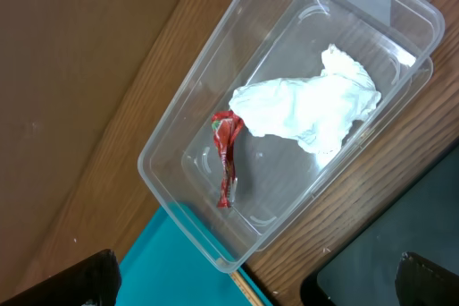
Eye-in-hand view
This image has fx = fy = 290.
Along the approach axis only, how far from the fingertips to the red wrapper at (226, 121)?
Around 31 cm.

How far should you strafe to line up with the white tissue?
Right: 5 cm.

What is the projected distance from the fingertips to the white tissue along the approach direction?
Around 26 cm.

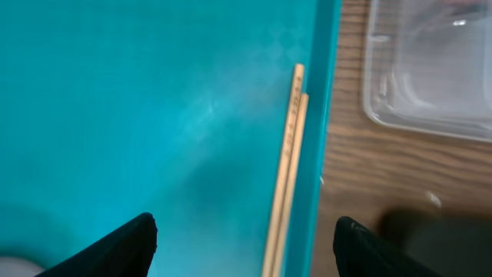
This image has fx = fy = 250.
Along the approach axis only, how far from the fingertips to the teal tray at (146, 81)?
Around 13 cm.

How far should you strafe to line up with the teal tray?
Left: 8 cm.

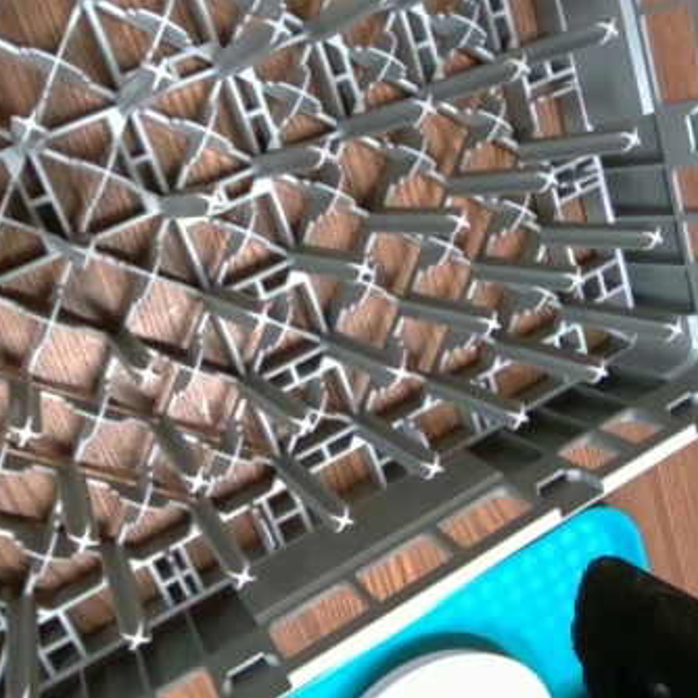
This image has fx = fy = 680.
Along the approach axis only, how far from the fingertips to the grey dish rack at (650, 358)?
Around 31 cm.

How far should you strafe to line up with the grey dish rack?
Right: 25 cm.

